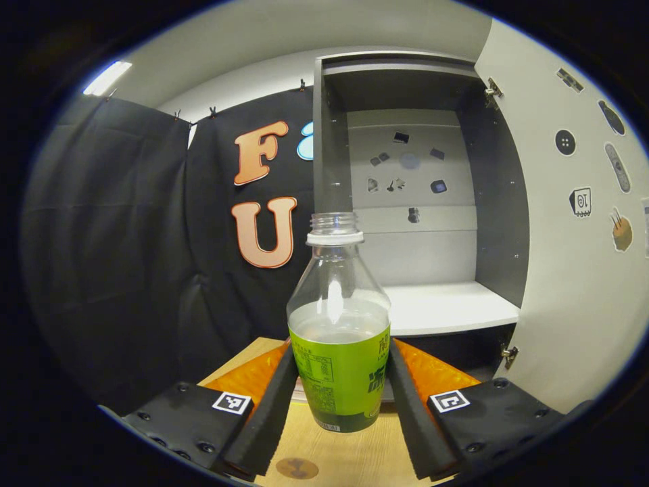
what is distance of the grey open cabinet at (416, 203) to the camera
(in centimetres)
54.4 centimetres
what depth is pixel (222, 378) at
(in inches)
3.3 inches
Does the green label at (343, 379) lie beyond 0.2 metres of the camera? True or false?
false
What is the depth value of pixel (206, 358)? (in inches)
32.6 inches
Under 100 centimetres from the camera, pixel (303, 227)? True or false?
true
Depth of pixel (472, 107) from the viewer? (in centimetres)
35.0 centimetres
